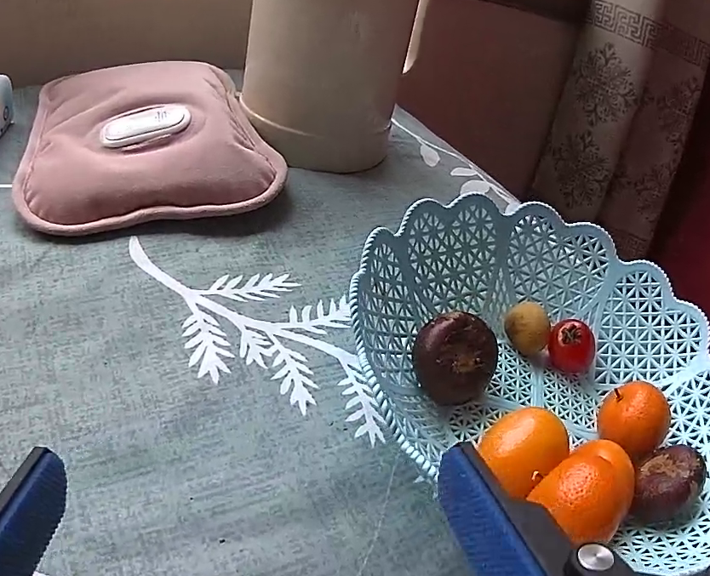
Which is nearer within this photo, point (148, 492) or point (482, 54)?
point (148, 492)

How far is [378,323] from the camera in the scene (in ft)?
0.744

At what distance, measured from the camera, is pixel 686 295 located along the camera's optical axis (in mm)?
909

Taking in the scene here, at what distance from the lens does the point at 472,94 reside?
0.801 m

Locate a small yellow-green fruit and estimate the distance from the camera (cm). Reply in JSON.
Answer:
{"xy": [526, 326], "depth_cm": 26.7}

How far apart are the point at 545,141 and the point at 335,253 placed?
80.6 cm

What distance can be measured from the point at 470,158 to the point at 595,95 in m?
0.261

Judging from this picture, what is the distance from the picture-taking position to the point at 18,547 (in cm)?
7.3

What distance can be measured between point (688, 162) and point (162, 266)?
1.012 meters

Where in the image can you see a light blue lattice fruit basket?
[676,297]

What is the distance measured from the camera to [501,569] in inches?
3.31

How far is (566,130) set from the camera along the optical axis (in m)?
0.883

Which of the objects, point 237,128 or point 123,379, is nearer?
point 123,379

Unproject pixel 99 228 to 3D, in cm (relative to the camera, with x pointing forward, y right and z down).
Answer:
(26.6, -14.1, -3.5)

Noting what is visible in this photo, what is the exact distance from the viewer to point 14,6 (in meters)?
0.395

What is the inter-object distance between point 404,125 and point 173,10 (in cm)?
28.2

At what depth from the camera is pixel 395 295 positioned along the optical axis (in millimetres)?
247

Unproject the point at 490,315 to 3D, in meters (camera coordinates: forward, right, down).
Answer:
(0.287, 0.076, 0.015)

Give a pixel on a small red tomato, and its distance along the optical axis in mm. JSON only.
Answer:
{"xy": [569, 345], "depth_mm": 262}

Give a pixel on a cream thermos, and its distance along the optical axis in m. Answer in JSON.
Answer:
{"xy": [335, 8], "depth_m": 0.319}

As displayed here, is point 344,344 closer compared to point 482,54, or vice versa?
point 344,344
